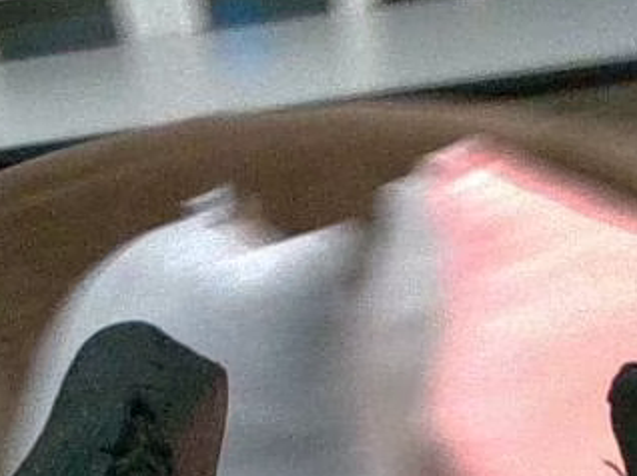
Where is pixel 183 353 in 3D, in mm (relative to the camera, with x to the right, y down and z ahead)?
(-15, 13, 93)

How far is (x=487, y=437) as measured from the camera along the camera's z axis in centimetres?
31.3

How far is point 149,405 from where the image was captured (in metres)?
0.077

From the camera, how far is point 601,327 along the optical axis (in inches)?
13.28

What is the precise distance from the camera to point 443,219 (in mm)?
376

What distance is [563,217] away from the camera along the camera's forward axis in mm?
368

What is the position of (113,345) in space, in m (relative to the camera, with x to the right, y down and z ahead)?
(-0.022, 0.012, 0.087)

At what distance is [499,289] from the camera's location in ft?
1.148

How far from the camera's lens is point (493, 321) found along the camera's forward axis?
0.343 m

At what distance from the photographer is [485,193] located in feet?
1.228

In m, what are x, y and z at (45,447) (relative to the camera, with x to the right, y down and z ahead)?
(-0.024, 0.018, 0.070)

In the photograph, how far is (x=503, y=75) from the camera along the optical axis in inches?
32.78
